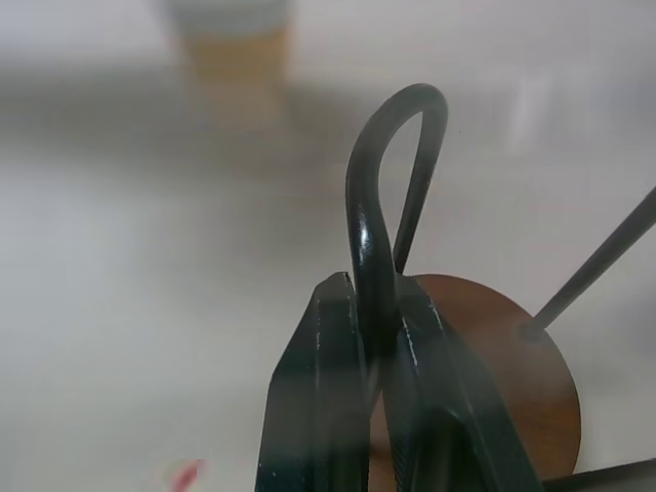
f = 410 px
The spot at (x=401, y=347) lies at roughly 6.8cm from the camera.
The camera is separated from the spot at (x=199, y=469) by 16.3cm.
The photo places the spot at (x=205, y=33) at a depth of 19.2cm.
In the real scene, the spot at (x=401, y=347) and the spot at (x=496, y=397) are separated by 1.6cm, point to point.
Of the pair the spot at (x=295, y=99) and the spot at (x=347, y=200), the one farther out is the spot at (x=295, y=99).
The vector from the spot at (x=347, y=200) to the spot at (x=295, y=99) has a length of 21.4cm.
The 3D distance between the spot at (x=357, y=284) and the spot at (x=205, y=33) comes to 17.2cm.
